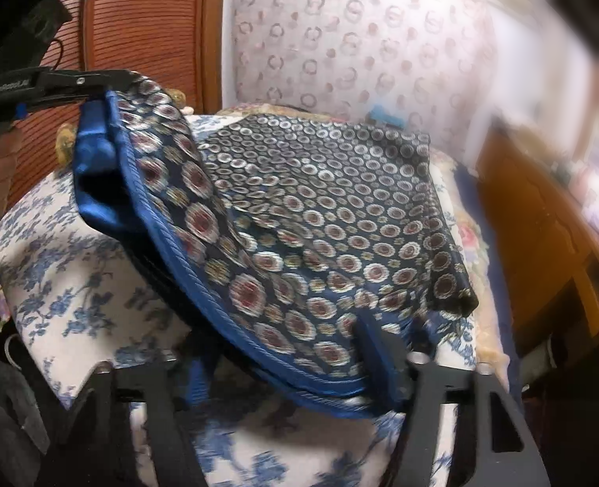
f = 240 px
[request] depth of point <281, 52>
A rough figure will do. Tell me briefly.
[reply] The distance from the camera to point <281, 52> is 5ft.
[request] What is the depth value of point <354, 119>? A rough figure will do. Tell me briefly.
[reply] The camera sees point <354, 119> at a depth of 6ft.
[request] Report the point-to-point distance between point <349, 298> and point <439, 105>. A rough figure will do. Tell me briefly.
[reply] Measured in 3D, the distance from point <349, 298> to point <439, 105> is 7ft.
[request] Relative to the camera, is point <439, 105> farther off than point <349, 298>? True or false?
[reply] True
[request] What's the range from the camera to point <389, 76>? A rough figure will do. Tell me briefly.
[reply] From the viewpoint of this photo, point <389, 76> is 5ft away.
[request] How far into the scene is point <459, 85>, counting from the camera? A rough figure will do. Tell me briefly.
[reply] From the lens, point <459, 85> is about 4ft away.
